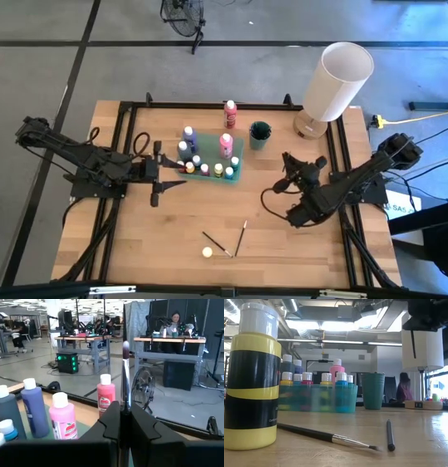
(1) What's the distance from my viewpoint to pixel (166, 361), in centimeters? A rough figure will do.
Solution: 272 cm.
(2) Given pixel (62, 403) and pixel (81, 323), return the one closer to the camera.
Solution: Pixel (62, 403).
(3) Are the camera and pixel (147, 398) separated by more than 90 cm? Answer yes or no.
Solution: Yes.
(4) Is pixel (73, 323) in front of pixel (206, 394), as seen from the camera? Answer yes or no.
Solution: No.
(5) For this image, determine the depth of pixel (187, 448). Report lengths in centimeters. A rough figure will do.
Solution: 4 cm.
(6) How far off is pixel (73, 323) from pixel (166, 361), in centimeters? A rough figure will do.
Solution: 270 cm.
